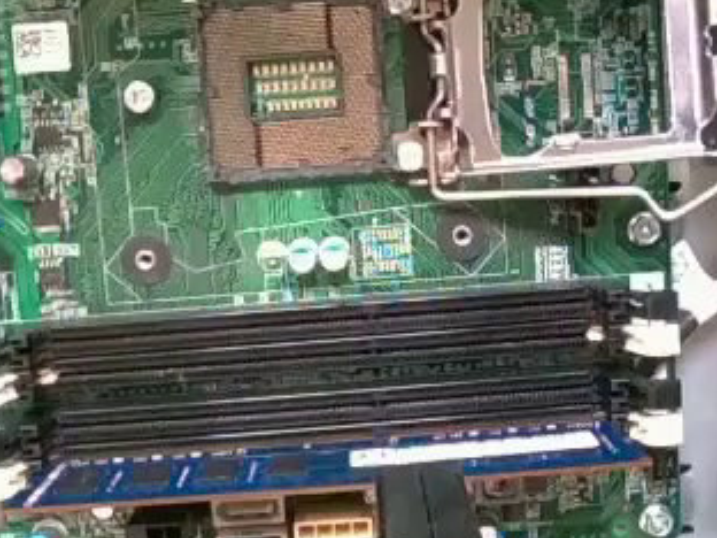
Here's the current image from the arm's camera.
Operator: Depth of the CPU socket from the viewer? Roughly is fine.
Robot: 0.21 m.
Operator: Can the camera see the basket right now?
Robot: No.
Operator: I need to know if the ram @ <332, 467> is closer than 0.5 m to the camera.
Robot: Yes.
